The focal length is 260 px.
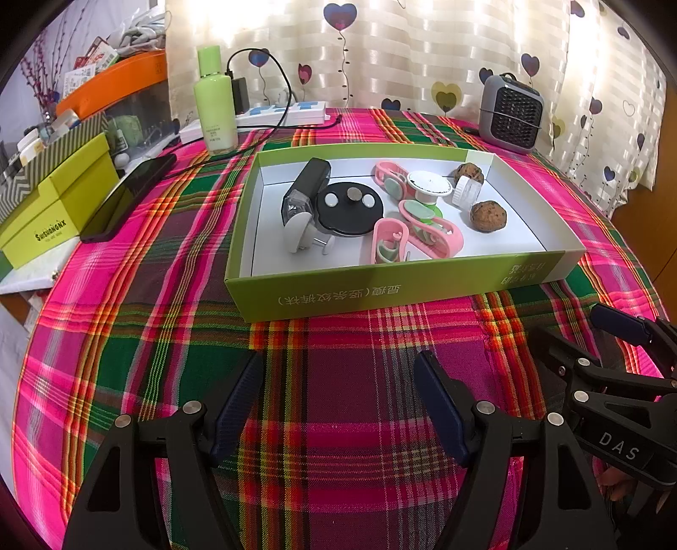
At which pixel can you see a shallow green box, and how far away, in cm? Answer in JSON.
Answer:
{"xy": [381, 292], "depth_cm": 12.5}

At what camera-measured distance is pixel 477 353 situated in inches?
4.81

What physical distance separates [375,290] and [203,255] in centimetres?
12.2

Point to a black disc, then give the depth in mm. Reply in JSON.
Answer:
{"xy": [350, 205], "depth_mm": 168}

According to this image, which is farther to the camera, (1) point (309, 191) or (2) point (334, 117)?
(2) point (334, 117)

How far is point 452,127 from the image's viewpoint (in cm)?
38.2

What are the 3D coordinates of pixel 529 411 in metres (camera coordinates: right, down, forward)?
(0.101, 0.065, 0.099)

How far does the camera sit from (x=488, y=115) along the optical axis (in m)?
0.303

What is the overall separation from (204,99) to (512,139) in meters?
0.464

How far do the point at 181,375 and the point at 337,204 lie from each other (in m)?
0.141

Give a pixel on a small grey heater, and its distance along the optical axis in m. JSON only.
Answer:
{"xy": [512, 112], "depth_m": 0.281}

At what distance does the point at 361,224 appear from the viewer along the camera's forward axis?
16.8 centimetres

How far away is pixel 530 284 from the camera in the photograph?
145mm

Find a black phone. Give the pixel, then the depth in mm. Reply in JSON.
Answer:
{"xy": [127, 199], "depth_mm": 216}

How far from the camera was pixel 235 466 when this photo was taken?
0.290 feet

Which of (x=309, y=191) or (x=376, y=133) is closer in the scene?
(x=309, y=191)

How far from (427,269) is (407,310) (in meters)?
0.032

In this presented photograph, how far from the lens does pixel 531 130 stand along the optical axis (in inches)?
11.31

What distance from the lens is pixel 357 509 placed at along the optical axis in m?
0.078

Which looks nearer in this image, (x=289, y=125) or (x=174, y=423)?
(x=174, y=423)

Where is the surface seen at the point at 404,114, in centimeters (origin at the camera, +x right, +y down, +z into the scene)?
(12.7, -33.2, 40.8)

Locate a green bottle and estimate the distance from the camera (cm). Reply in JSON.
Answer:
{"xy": [214, 110], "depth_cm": 23.8}
